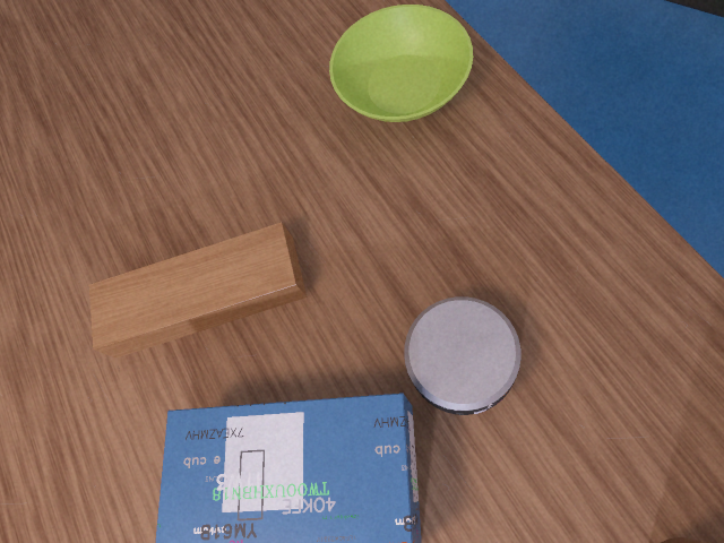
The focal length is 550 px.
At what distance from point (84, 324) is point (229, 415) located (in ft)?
0.681

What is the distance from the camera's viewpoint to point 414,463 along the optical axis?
394 mm

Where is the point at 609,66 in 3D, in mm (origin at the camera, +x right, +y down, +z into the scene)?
(609, -505, 1326)

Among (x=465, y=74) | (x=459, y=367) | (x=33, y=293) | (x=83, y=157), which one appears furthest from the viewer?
(x=83, y=157)

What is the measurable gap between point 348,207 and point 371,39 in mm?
177

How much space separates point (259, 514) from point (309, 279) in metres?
0.195

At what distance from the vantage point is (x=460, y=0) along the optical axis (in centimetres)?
148.6

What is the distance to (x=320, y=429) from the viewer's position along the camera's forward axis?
0.365m

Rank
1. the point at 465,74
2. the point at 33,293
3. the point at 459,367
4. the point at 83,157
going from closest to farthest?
the point at 459,367, the point at 465,74, the point at 33,293, the point at 83,157

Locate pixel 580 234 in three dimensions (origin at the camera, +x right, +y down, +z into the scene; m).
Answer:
(0.182, -0.030, 0.448)

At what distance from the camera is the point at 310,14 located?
59.3 cm

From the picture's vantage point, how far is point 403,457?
1.145 feet

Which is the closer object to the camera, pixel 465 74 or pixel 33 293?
pixel 465 74

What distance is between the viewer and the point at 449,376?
391 millimetres

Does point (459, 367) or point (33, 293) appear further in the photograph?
point (33, 293)

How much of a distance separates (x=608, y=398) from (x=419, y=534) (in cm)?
16.8

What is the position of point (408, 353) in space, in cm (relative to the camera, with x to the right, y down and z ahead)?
(3.5, 6.1, 40.2)

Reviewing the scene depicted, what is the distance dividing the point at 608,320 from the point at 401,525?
0.221 m

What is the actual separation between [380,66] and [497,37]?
1020mm

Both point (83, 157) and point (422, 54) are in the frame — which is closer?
point (422, 54)

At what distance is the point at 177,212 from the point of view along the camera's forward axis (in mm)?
529

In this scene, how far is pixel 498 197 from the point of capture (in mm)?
474

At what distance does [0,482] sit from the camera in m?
0.462
